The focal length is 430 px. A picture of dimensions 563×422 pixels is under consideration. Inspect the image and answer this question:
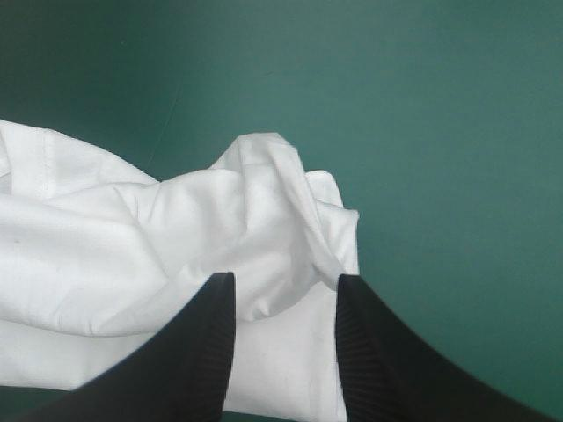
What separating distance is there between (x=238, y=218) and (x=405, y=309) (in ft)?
0.38

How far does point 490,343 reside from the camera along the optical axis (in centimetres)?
25.1

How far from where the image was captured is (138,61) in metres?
0.25

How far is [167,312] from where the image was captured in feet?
0.64

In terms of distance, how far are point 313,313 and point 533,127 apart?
0.536ft

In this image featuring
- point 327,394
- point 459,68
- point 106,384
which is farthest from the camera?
point 459,68

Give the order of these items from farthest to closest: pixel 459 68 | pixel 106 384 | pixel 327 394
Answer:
pixel 459 68
pixel 327 394
pixel 106 384

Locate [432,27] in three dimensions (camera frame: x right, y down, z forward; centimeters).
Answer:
(8.7, -9.3, 25.0)

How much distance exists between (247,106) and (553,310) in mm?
211

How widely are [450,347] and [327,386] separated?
0.09 m

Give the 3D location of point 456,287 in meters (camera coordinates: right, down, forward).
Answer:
(0.101, 0.056, 0.251)

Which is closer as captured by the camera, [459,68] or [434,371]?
[434,371]

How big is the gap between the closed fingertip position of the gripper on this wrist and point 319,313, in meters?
0.10

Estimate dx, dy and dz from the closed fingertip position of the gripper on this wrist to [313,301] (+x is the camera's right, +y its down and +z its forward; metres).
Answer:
(0.015, 0.024, 0.098)

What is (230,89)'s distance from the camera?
25.2 centimetres

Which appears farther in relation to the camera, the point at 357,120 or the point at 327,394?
the point at 357,120

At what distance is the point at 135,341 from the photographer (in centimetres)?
24.4

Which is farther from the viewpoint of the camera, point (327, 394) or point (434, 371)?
point (327, 394)

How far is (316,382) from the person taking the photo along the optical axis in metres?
0.21

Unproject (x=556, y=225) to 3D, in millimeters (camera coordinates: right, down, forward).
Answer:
(157, 20, 250)

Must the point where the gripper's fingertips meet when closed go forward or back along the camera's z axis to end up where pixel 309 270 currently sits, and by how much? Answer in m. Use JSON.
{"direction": "forward", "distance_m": 0.059}

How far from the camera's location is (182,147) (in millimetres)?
253

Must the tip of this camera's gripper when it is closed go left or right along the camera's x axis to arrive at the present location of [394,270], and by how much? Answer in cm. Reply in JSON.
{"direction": "right", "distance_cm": 6.4}

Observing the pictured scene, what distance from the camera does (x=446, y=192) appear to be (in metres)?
0.25

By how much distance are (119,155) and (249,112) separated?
8.0cm

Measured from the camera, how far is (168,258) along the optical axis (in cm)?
22.8

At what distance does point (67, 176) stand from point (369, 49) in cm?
18.5
